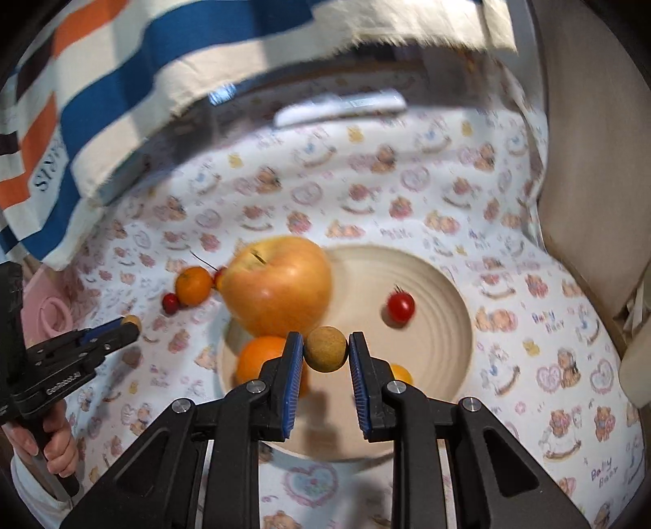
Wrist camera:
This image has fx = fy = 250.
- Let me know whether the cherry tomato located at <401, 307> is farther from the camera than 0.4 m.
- Nope.
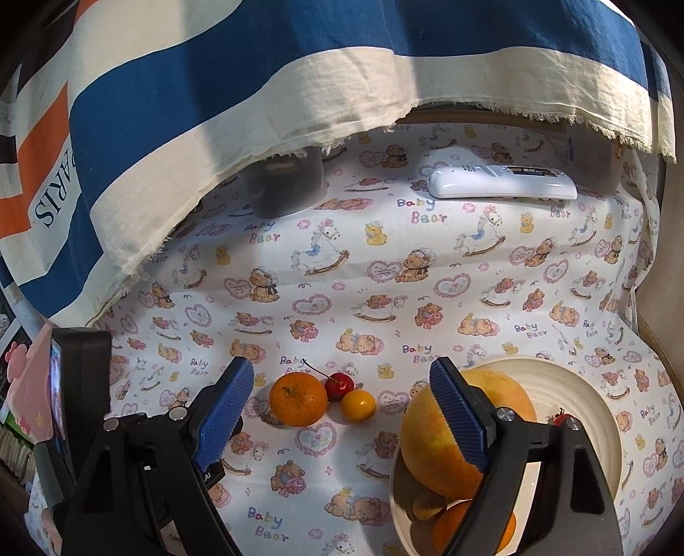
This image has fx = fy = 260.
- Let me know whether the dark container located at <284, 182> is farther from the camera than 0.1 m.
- Yep.
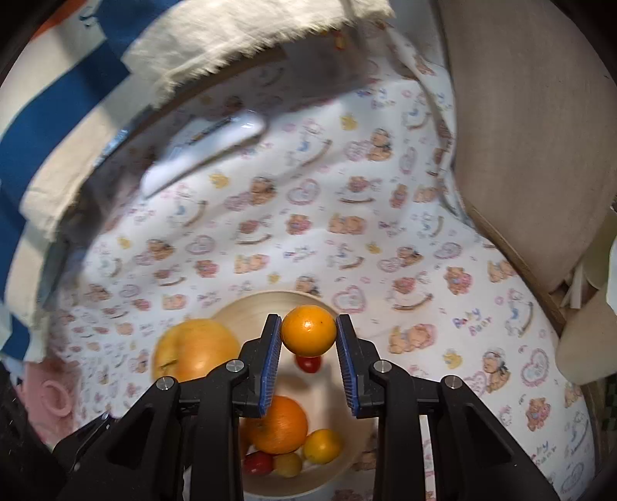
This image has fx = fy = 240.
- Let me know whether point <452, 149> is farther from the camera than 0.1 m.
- Yep.
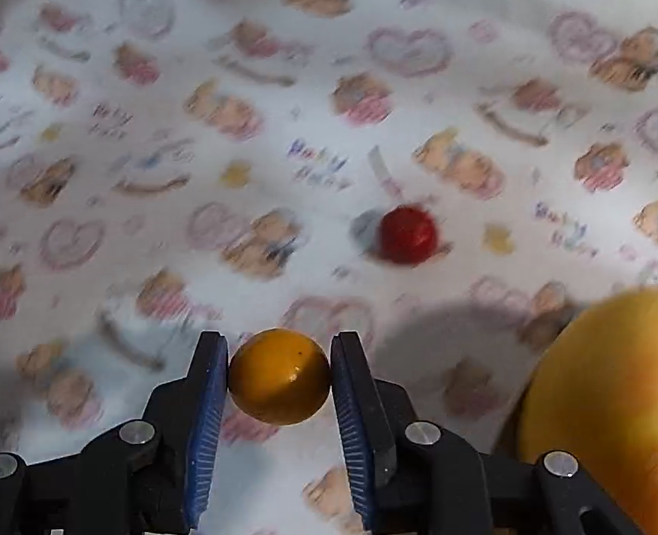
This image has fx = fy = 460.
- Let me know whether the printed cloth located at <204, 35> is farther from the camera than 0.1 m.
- Yep.
